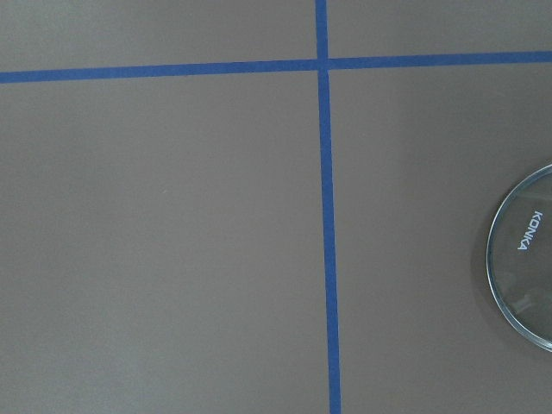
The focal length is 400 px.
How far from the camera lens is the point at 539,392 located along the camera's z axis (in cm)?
36.1

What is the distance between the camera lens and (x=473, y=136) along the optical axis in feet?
1.174

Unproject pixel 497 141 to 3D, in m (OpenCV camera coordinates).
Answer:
(0.198, -0.060, 0.358)

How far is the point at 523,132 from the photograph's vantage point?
35.7 centimetres

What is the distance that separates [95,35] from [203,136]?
0.440 feet

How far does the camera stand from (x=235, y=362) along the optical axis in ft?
1.193

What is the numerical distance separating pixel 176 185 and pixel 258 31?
15.7 cm

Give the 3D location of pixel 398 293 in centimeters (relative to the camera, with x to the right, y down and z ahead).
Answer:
(11.0, 7.7, 36.1)

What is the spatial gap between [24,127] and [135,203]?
0.123m

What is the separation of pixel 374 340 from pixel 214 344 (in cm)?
14.5

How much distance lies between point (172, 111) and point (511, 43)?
0.310 metres

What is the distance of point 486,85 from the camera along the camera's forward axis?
1.171ft

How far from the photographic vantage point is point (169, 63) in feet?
1.182

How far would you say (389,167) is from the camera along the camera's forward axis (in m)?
0.359

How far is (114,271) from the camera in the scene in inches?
14.33

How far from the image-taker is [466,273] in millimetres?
360

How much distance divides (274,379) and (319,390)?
42mm

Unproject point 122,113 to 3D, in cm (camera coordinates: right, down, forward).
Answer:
(-13.8, -8.6, 36.2)
